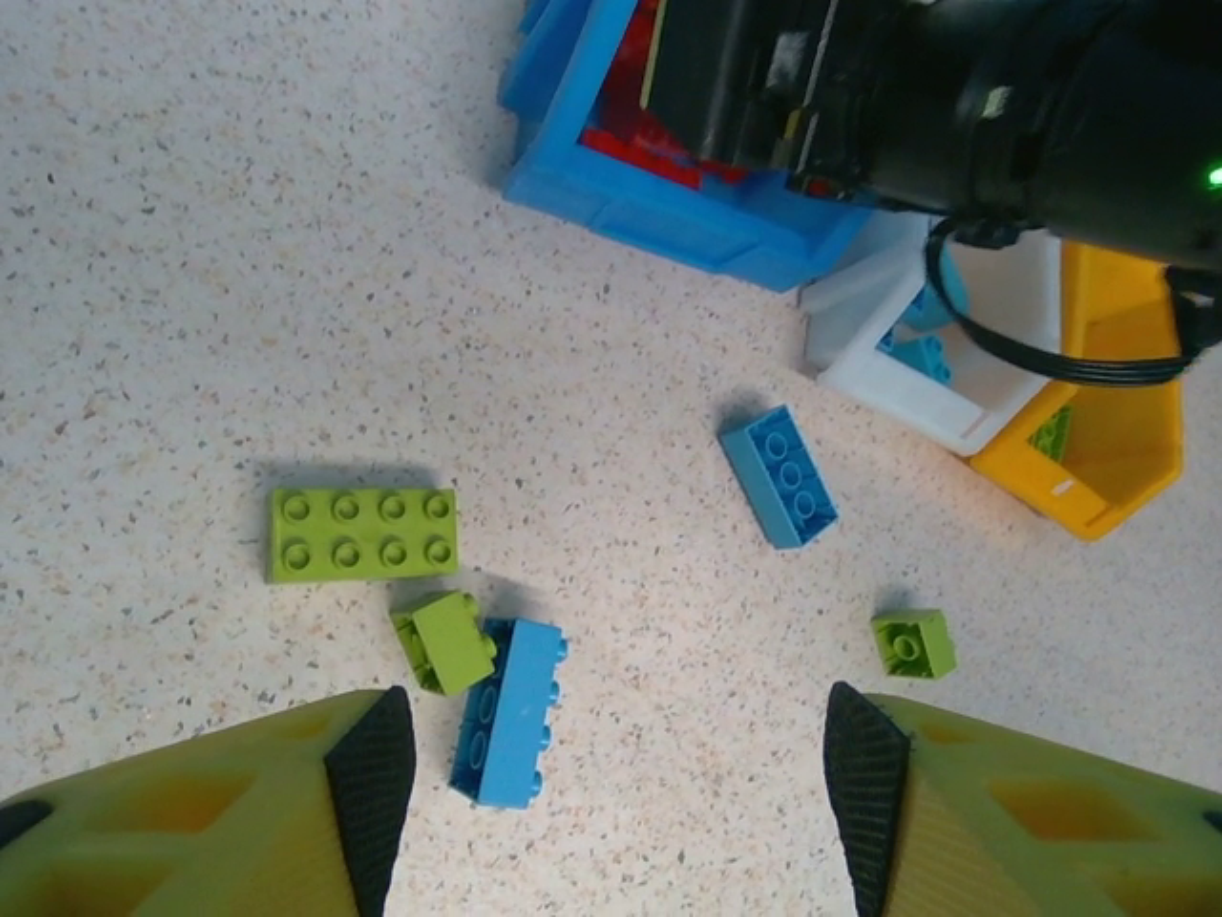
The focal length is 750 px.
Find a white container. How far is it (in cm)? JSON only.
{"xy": [863, 297], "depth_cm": 36.9}
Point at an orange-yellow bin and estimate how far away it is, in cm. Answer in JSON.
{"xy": [1121, 457], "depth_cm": 47.0}
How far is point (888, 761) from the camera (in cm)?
7.6
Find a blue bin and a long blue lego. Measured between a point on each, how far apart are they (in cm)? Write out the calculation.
Blue bin: pixel (760, 234), depth ≈ 33.0 cm
Long blue lego: pixel (503, 736), depth ≈ 25.7 cm
Offset across the image ≈ 22.2 cm
Depth offset = 33.0 − 25.7 = 7.3 cm
Distance = √(offset across the image² + depth offset²) = √(22.2² + 7.3²) = 23.4 cm
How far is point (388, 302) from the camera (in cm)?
29.7
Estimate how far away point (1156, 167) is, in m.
0.164
